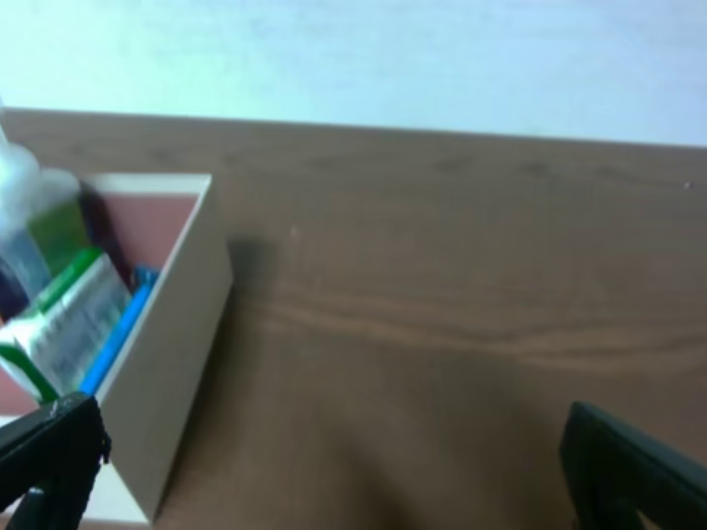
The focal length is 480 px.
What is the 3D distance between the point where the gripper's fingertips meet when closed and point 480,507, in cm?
18.6

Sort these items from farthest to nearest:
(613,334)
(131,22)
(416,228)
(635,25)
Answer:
(131,22), (635,25), (416,228), (613,334)

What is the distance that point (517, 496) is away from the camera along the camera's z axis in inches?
9.75

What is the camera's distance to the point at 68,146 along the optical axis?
556mm

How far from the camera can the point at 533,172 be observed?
50.6 cm

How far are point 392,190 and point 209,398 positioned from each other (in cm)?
27.7

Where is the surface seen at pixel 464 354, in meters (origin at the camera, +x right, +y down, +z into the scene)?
(0.073, 0.059, 0.319)

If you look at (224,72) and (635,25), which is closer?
(635,25)

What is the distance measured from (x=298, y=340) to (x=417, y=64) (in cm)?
36.3

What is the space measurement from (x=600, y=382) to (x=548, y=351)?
0.113ft

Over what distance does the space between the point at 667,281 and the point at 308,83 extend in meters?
0.421

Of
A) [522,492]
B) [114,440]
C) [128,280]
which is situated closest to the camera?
[114,440]

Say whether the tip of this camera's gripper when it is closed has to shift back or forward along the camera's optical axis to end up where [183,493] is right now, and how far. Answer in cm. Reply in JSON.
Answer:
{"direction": "forward", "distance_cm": 14.9}

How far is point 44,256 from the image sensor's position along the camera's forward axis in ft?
0.943

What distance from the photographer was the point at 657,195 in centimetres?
47.5

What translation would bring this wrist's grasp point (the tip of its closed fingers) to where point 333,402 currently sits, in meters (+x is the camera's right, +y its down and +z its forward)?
(-0.007, 0.049, 0.194)

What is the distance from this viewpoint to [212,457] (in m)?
0.259

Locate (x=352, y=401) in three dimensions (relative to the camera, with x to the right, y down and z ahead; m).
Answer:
(-0.001, 0.082, 0.290)

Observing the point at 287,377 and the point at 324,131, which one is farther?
the point at 324,131

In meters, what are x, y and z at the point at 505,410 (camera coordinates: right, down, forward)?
(0.089, 0.085, 0.287)

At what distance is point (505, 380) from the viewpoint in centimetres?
30.3

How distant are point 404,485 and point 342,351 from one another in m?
0.096

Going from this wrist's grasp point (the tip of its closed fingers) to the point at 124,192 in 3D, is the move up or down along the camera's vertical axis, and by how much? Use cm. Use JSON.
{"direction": "up", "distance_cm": 8.5}

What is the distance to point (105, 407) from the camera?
0.183m

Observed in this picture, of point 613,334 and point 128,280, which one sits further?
point 128,280

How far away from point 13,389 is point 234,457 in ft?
0.507

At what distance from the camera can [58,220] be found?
28.8cm
